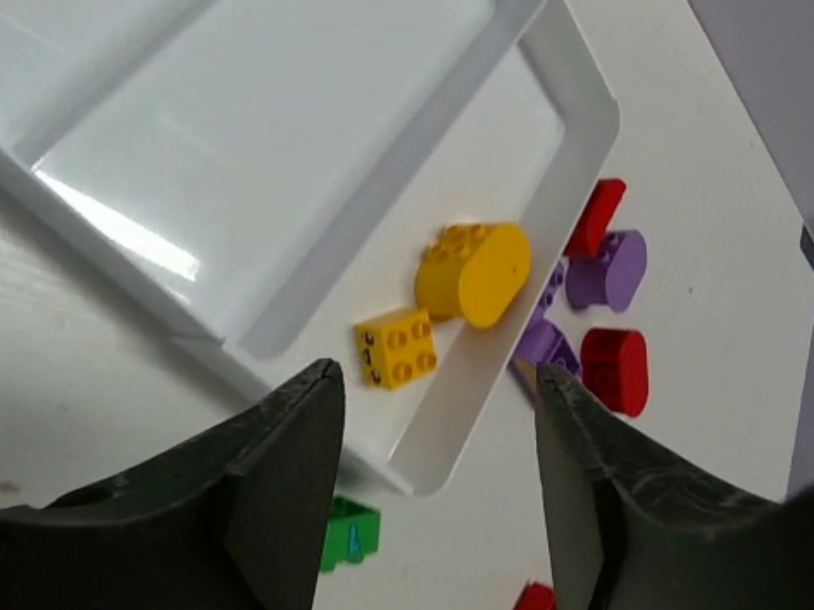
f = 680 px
the green lego at (354, 531) horizontal side vs hand = Left.
side offset from the fingertips to the yellow lego at (471, 273) = Right: 9 mm.
jaw tips to the green lego at (354, 531) forward along the gripper's pointing direction = 26 mm.
